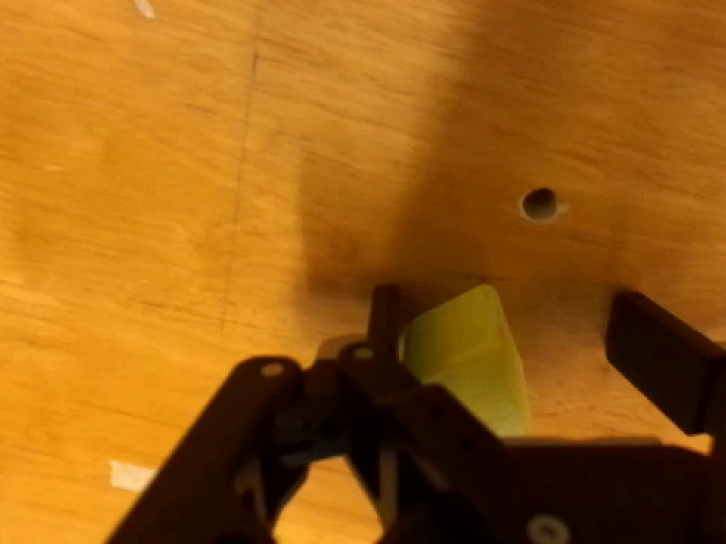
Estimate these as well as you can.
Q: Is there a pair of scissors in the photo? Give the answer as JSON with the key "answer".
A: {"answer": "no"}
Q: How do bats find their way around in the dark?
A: Many bats use echolocation, making sounds and listening for the echoes.
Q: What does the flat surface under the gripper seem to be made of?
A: Wood
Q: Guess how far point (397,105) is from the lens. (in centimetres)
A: The distance from the camera to point (397,105) is 13.7 cm.
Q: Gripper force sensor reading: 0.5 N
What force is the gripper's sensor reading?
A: 0.5 N
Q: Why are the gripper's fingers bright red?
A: They're black, not red.
